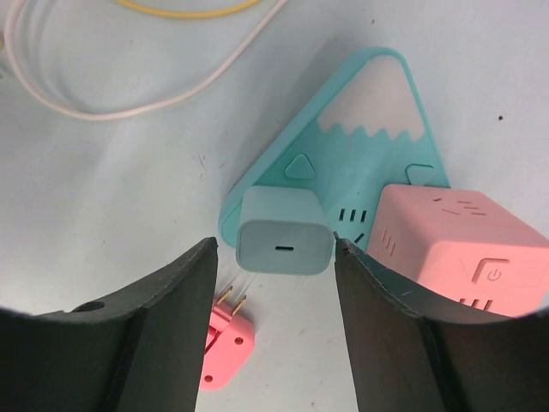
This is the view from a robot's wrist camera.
Input: From the camera's view, a person staring at the pink cube socket located at (449, 239) hears 'look at the pale teal charger plug located at (285, 238)'. Which way do they turn, left or right?
Output: left
Input: Which direction, right or left in the image, do you nudge the pink cube socket located at (449, 239) to move it farther from the pale teal charger plug located at (285, 238)?
Output: right
